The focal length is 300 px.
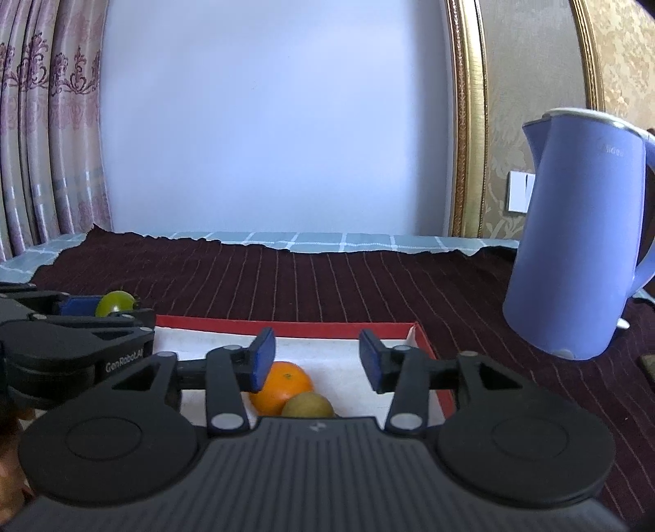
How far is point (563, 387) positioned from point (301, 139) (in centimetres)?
76.4

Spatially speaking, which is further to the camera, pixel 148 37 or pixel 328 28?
pixel 148 37

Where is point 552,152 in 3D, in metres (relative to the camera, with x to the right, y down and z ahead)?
(0.218, -0.099, 0.207)

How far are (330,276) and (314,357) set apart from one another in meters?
0.17

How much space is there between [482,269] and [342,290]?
0.718 feet

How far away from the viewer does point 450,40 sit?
0.49m

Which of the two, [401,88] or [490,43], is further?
[401,88]

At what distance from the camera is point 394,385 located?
9.3cm

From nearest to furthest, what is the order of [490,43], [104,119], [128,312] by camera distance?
[128,312]
[490,43]
[104,119]

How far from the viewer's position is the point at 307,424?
5.7 centimetres

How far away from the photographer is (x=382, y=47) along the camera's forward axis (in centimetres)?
62.1

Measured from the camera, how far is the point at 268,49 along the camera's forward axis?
689mm

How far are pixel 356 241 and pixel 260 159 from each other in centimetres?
43.0

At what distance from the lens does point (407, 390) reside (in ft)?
0.23

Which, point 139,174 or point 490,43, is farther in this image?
point 139,174

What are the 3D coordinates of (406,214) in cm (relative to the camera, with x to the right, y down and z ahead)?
(23.2, -11.6, 76.3)

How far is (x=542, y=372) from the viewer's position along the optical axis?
0.20 m

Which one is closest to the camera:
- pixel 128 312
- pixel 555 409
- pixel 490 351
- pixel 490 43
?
pixel 555 409

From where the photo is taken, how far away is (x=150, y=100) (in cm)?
81.9

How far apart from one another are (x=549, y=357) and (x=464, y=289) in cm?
15.2

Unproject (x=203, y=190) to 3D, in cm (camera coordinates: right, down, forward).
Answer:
(-35.1, -21.4, 88.5)

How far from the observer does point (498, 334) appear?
0.859 ft
